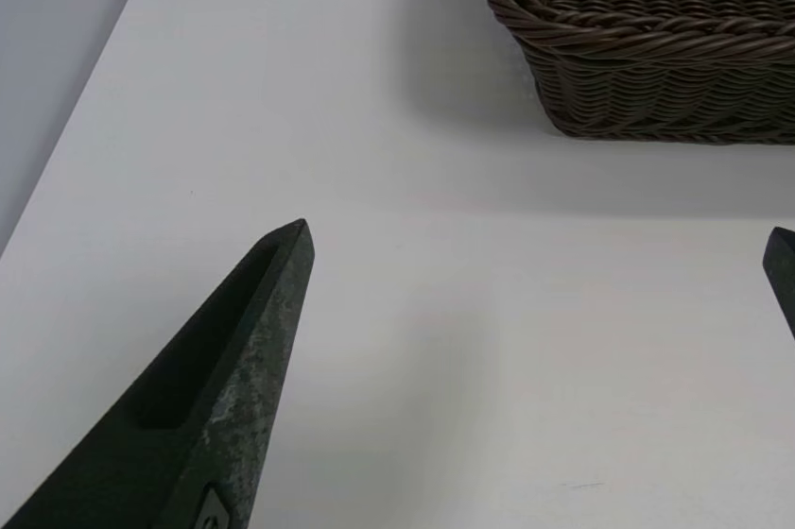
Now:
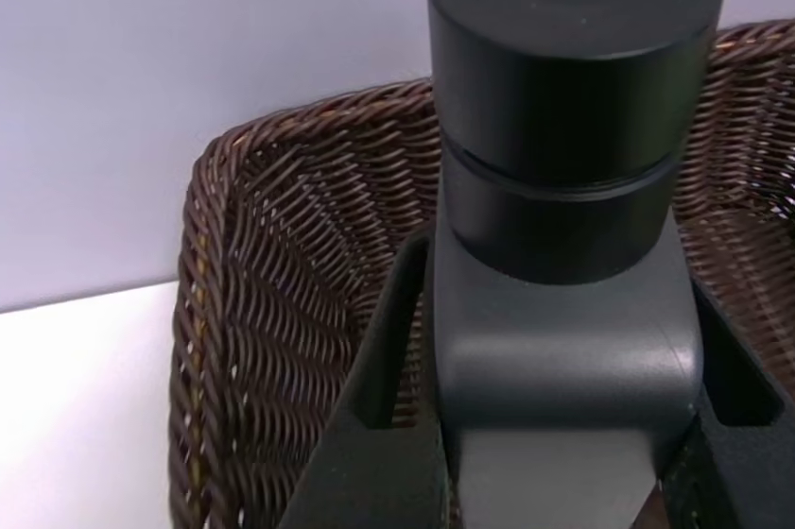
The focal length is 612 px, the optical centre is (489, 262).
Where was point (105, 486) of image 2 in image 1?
[330, 63]
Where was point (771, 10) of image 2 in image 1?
out of view
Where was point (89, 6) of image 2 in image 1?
out of view
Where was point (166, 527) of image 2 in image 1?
[378, 92]
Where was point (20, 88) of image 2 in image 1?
out of view
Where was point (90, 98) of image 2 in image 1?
out of view
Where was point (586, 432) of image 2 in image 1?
out of view
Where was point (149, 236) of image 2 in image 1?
out of view
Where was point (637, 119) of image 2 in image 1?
out of view
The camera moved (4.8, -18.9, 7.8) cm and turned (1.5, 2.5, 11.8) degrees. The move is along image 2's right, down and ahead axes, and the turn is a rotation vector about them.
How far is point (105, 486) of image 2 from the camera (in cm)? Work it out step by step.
Same point in image 1: (330, 63)
Lens distortion: small
Without the rotation = (330, 63) rotated by (-1.5, -2.5, -11.8) degrees = (266, 117)
Disparity in y = 117 − 486 = -369 px
Pixels from centre = 117 − 262 = -145 px
Depth = (focal length × move down − pixels from centre × move ahead) ÷ disparity = (612 × (-18.9) − (-145) × 7.8) ÷ (-369) = (-11566.8 − (-1131)) ÷ (-369) = -10435.8 ÷ (-369) = 28.3 cm
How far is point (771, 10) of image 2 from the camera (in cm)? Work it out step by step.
Same point in image 1: out of view, so can't triangulate
Estimated depth ≈ 25.1 cm
